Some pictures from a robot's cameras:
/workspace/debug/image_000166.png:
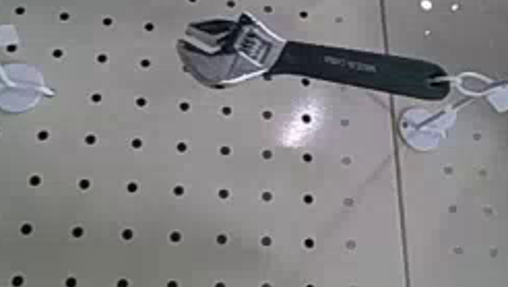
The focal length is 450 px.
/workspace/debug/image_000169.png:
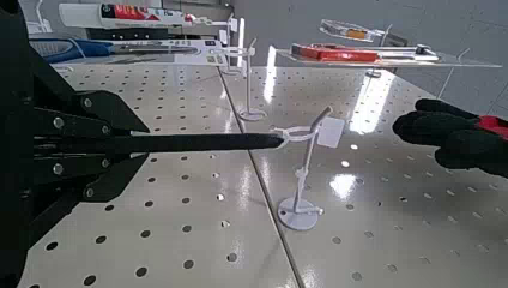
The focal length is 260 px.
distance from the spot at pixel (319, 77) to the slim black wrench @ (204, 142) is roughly 43 cm
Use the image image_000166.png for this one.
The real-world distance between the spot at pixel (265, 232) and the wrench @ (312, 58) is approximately 12 cm.
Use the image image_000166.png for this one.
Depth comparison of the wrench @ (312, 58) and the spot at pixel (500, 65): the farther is the spot at pixel (500, 65).
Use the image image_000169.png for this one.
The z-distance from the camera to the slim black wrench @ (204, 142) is 13 cm.
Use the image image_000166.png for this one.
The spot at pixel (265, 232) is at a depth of 29 cm.
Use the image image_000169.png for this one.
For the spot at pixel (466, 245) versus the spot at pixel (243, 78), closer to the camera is the spot at pixel (466, 245).
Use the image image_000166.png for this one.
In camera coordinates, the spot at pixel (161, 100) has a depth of 30 cm.
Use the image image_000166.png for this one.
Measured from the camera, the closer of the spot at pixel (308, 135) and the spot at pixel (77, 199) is the spot at pixel (77, 199).
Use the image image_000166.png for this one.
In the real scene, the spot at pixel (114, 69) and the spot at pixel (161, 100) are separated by 4 cm, point to point.
